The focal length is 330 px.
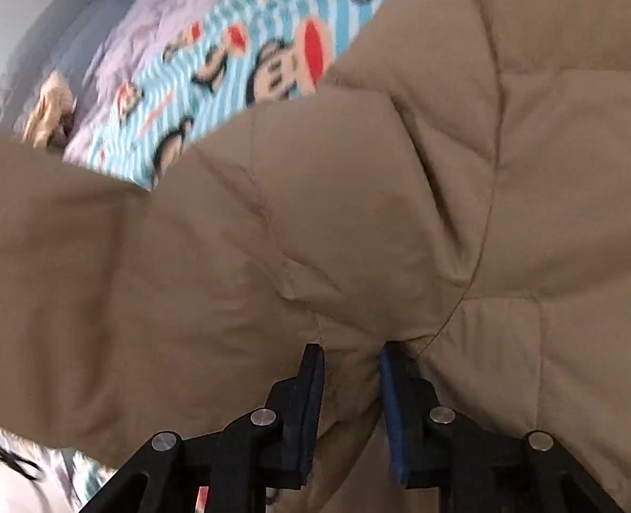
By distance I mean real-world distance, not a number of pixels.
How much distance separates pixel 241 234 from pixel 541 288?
0.103 m

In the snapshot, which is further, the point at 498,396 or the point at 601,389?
the point at 498,396

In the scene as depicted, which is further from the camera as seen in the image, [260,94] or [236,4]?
[236,4]

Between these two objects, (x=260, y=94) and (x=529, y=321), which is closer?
(x=529, y=321)

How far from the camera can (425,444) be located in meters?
0.066

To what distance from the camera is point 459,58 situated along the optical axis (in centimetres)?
8.2

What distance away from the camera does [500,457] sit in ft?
0.186

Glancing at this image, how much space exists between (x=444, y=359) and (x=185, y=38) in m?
0.383

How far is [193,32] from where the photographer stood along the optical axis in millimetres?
279

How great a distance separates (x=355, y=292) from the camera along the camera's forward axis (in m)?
0.103

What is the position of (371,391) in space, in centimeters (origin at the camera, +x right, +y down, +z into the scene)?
(1.7, 4.2, 9.7)

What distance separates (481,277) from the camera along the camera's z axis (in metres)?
0.081

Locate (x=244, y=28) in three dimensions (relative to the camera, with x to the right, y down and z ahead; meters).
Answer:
(-0.064, -0.190, 0.224)

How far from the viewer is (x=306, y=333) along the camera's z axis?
0.360 ft

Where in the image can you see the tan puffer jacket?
(545,163)

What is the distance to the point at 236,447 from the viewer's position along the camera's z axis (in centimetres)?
6.5

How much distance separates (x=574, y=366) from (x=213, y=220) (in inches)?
5.33

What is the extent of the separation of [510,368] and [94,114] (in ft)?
2.908
